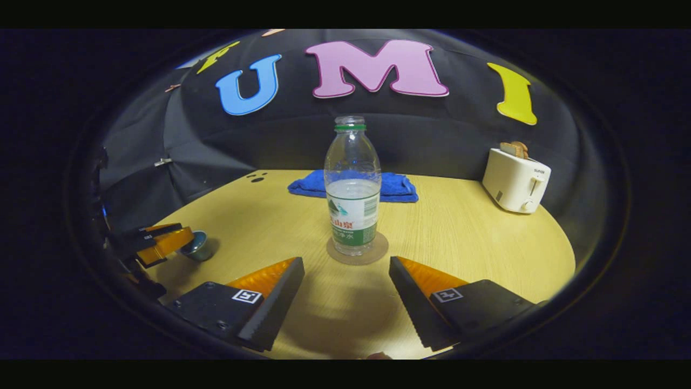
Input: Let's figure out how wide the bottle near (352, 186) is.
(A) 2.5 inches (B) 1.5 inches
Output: A
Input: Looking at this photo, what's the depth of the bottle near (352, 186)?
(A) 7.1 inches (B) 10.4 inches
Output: A
